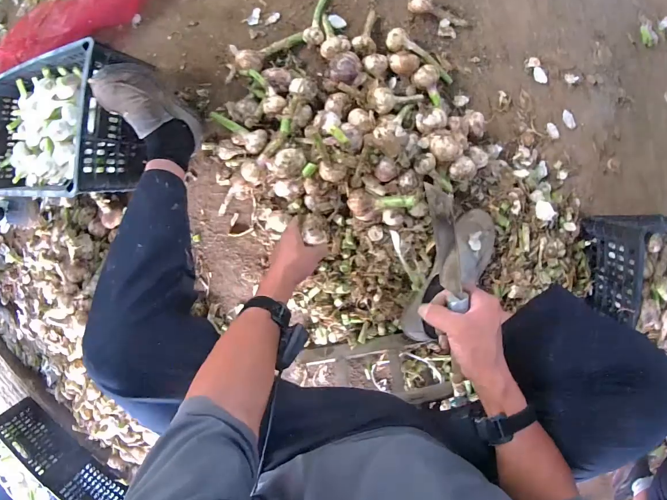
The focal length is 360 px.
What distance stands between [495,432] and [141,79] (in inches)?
29.18

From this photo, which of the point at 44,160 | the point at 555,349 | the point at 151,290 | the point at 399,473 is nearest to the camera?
the point at 399,473

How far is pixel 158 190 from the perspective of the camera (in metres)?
0.51

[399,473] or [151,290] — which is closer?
[399,473]

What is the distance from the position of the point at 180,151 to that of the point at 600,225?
82.6 cm

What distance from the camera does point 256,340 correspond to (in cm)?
39.0

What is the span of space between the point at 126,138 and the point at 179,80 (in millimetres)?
180

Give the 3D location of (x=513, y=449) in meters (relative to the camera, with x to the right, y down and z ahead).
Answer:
(0.201, 0.216, 0.309)

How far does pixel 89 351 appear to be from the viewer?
34.8cm

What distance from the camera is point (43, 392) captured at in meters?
0.86

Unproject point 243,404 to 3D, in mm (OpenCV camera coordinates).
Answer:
(-90, 156, 328)

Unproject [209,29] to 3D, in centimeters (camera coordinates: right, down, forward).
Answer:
(-27.2, -50.0, 65.0)

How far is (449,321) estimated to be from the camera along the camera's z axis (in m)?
0.38

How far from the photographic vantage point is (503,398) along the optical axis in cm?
32.6

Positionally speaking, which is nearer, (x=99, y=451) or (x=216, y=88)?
(x=216, y=88)

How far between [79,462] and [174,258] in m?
0.95

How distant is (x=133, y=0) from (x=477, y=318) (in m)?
1.03

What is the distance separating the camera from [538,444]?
298 mm

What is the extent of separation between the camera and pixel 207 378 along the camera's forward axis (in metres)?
0.33

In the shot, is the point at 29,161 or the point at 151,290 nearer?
the point at 151,290

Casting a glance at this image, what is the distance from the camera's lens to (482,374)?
1.123ft

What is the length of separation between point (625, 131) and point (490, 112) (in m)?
0.39

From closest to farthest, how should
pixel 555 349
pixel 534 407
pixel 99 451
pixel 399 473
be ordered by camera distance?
pixel 399 473 → pixel 534 407 → pixel 555 349 → pixel 99 451
